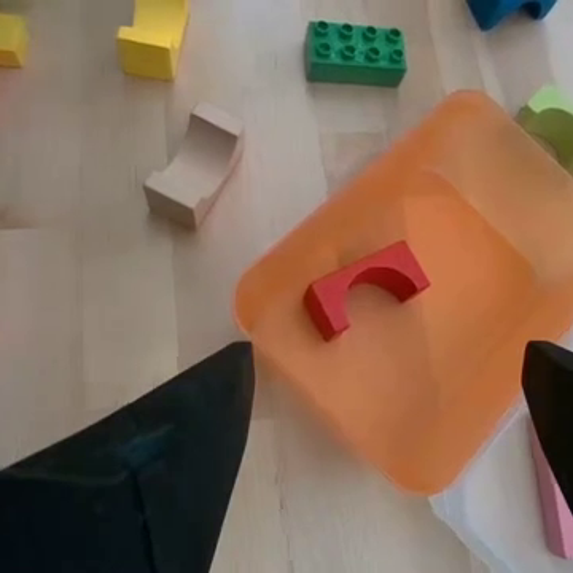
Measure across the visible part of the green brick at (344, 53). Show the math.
Physical size: about 6.5 cm
Edges: (307, 51), (405, 57)
Apparent size = sqrt((405 - 307)^2 + (57 - 51)^2) = 98 px
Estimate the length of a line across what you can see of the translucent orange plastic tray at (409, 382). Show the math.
Physical size: about 19.1 cm
Edges: (315, 410), (558, 167)
Apparent size = sqrt((558 - 315)^2 + (410 - 167)^2) = 344 px
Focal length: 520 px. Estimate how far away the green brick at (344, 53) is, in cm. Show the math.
Distance from the camera = focal length * physical size / apparent size = 520 * 6.5 / 98 = 34.5 cm
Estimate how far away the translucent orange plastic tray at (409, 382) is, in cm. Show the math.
Distance from the camera = focal length * physical size / apparent size = 520 * 19.1 / 344 = 28.9 cm
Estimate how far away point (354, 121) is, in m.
0.341
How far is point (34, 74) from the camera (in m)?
0.302
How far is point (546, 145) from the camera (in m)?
0.366
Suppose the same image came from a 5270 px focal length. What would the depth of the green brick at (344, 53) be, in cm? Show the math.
Distance from the camera = focal length * physical size / apparent size = 5270 * 6.5 / 98 = 349.5 cm
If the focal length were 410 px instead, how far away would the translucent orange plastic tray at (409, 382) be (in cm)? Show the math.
Distance from the camera = focal length * physical size / apparent size = 410 * 19.1 / 344 = 22.8 cm
